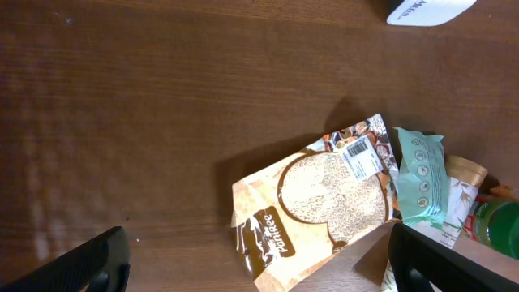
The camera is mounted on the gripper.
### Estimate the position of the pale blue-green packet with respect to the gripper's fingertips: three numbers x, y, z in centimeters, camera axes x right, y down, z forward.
18.9, 0.5, 20.8

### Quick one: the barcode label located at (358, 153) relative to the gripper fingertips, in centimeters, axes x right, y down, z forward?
12.4, -2.5, 23.6

